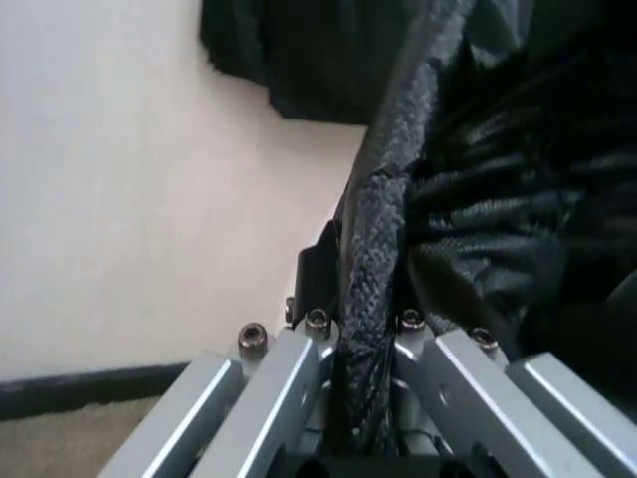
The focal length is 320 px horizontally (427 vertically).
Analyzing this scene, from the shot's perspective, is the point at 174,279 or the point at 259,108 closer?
the point at 259,108

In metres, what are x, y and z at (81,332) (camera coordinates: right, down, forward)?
(-0.326, 0.090, 0.435)

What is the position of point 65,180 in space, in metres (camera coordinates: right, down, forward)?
(-0.283, -0.053, 0.352)

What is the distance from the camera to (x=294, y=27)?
321 millimetres

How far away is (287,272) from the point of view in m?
0.518

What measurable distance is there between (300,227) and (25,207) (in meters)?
0.329

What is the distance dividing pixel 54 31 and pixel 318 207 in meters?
0.332

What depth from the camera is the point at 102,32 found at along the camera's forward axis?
31.0 cm

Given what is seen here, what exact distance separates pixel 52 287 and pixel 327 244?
0.435 m

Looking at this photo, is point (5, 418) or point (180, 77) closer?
point (180, 77)

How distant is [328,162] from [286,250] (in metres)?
0.121

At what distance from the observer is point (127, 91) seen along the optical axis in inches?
13.31

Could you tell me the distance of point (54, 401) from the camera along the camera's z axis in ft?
1.494

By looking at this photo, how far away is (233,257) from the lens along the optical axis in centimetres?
47.1

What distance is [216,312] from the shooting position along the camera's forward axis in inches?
19.75

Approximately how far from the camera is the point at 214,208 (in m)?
0.429

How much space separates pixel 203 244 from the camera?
446 mm

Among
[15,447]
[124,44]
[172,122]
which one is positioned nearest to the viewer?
[124,44]

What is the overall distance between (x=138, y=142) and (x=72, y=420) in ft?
1.100

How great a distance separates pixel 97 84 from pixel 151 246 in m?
0.158

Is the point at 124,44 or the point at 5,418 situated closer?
the point at 124,44

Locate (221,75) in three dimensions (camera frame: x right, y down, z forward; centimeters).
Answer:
(-11.1, -14.4, 36.3)

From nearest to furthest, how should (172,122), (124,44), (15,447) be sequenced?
(124,44), (172,122), (15,447)
